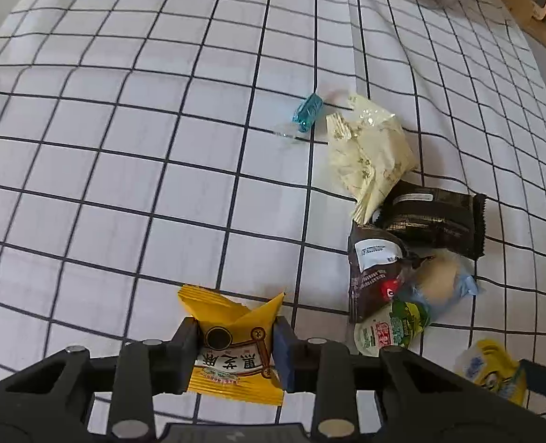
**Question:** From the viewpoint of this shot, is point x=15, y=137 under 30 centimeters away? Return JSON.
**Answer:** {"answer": true}

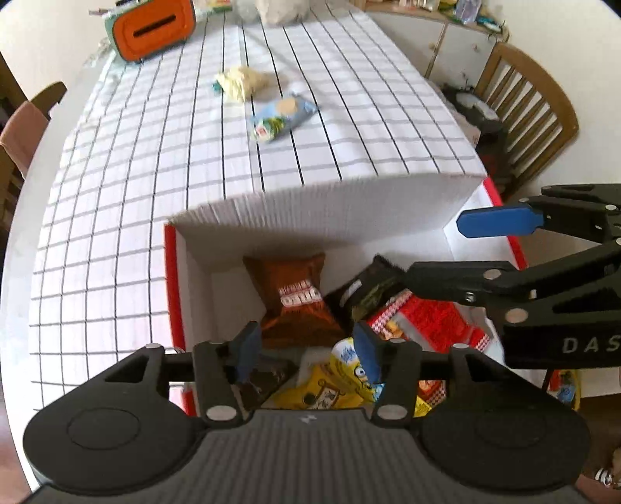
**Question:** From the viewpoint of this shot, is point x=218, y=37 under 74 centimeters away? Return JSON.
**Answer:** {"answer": true}

